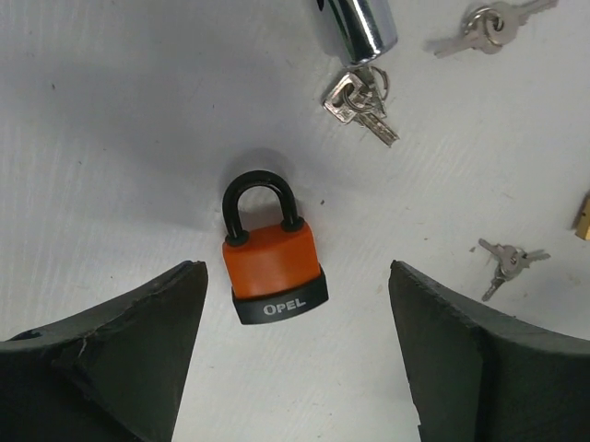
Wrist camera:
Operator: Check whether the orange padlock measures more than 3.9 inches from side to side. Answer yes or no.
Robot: no
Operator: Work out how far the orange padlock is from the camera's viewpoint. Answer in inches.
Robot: 6.5 inches
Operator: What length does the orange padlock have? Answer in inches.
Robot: 2.8 inches
